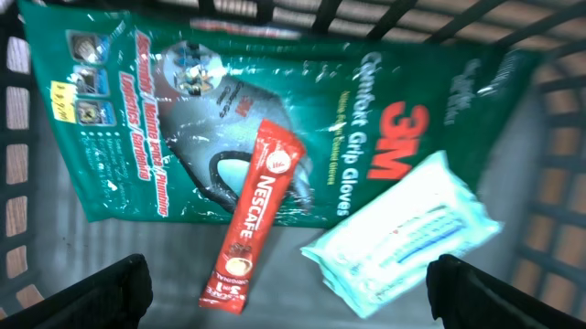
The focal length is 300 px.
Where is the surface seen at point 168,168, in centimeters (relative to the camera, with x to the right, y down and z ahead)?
(-8.1, 0.2, 19.1)

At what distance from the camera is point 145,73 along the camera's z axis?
0.164 m

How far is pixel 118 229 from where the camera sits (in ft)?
0.725

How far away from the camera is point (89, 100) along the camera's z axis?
0.166 meters

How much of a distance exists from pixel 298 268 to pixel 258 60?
154mm

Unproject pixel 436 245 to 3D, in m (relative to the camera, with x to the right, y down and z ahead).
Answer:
(0.097, 0.055, 0.201)

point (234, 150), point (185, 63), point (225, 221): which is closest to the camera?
point (185, 63)

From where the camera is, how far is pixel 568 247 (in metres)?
0.191

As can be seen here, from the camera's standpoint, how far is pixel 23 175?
0.629ft

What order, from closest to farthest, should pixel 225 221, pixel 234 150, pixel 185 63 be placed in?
pixel 185 63 < pixel 234 150 < pixel 225 221

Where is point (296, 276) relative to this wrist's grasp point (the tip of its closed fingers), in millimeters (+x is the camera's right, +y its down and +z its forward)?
(3, 53, 136)

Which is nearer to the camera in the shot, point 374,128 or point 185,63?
point 185,63

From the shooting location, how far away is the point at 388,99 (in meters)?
0.186

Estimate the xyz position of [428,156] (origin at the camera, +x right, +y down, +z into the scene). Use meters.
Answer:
(0.091, -0.006, 0.200)

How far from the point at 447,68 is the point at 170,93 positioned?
6.60 inches

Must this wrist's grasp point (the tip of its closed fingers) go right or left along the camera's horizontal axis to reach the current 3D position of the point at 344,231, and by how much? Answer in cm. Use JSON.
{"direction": "right", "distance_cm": 3.6}

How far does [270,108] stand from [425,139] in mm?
104

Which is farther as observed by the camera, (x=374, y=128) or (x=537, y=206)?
(x=537, y=206)

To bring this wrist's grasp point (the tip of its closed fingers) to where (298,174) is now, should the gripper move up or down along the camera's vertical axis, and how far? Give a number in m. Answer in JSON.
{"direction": "up", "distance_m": 0.028}

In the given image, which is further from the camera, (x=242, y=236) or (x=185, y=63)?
(x=242, y=236)

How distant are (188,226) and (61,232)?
0.093 metres

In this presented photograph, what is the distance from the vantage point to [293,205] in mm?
209

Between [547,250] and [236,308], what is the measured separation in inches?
8.90

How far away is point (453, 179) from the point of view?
199 mm

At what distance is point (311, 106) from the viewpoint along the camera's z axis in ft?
0.601

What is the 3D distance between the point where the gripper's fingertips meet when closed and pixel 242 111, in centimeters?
11.2

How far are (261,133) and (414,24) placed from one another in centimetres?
10.8
